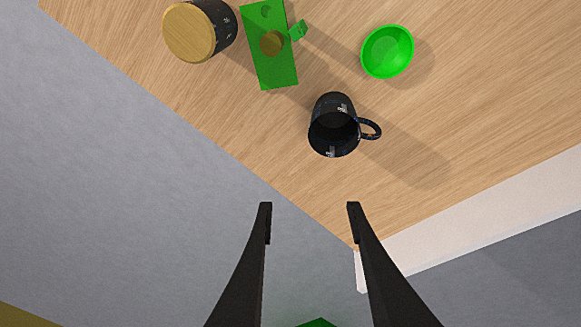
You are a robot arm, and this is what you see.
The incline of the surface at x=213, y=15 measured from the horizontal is 90 degrees.
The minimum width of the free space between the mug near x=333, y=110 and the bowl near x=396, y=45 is 5.1 cm.
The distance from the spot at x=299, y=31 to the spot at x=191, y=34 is 14.5 cm.
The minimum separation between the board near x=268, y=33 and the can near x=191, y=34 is 1.0 cm.
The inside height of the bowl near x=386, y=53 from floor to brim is 1.9 cm.
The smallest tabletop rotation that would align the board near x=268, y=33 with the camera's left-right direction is 79 degrees.
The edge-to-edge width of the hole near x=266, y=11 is 1.8 cm.
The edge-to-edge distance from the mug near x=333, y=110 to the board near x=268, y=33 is 4.5 cm.
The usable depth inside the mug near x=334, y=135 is 9.5 cm.
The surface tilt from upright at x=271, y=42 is 90 degrees.
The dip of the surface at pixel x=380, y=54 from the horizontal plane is 0 degrees.
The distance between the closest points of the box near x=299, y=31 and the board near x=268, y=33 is 0.8 cm.
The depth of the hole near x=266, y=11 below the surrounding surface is 0.5 cm.
